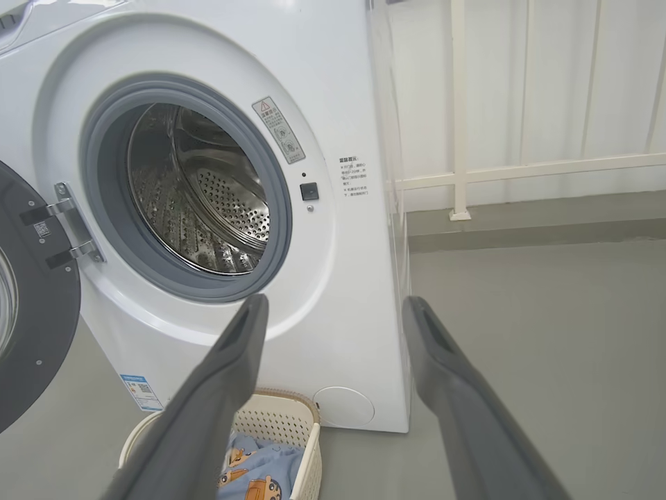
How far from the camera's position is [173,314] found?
59.6 centimetres

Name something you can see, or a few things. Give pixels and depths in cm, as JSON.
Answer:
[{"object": "white railing", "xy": [574, 167], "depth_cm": 116.0}, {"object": "raised kerb", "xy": [574, 221], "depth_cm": 113.2}]

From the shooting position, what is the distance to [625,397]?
23.47 inches

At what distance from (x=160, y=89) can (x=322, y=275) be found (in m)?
0.313

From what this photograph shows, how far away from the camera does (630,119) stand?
1.083m

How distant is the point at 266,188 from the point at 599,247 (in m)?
1.117

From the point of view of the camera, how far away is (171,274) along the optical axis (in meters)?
0.585

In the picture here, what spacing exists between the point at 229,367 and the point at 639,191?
64.26 inches

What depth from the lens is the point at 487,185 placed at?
4.456ft

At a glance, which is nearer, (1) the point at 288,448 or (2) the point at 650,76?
(1) the point at 288,448

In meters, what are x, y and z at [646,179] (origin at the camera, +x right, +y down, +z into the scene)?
(1.098, -0.247, 1.225)

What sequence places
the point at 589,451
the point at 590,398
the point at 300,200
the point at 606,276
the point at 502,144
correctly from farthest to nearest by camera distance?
1. the point at 502,144
2. the point at 606,276
3. the point at 590,398
4. the point at 589,451
5. the point at 300,200

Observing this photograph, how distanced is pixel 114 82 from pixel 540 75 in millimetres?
1198

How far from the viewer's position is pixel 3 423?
0.456 m

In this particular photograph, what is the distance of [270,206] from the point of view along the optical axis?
0.467m

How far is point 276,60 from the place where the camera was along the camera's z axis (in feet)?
1.232

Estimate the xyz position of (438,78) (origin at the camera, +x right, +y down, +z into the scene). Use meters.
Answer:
(0.342, -0.564, 1.186)

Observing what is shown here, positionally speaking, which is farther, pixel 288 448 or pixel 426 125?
pixel 426 125
